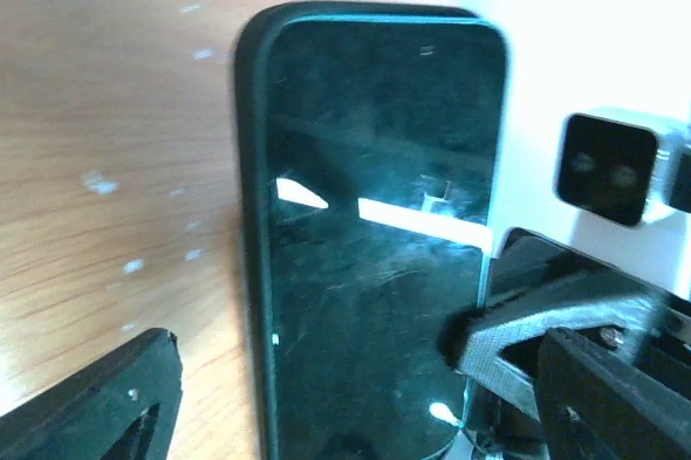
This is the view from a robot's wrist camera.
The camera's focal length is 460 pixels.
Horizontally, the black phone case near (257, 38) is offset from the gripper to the left.
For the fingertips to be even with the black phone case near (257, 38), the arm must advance 1.7 centimeters.
